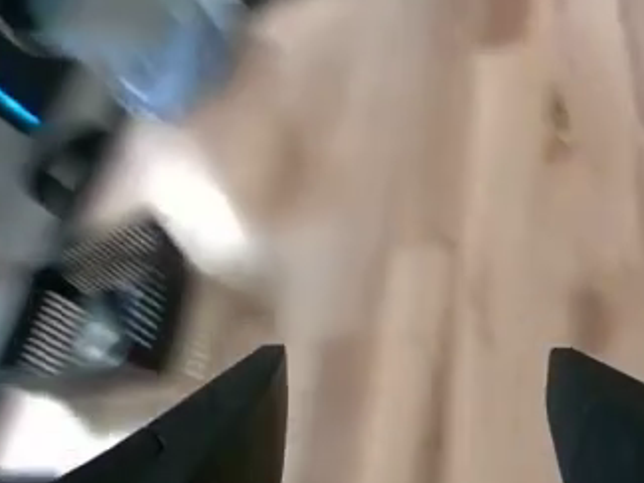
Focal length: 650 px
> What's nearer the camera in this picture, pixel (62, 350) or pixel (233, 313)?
pixel (233, 313)
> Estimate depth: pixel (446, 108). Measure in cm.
41.6
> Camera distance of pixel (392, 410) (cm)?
31.5
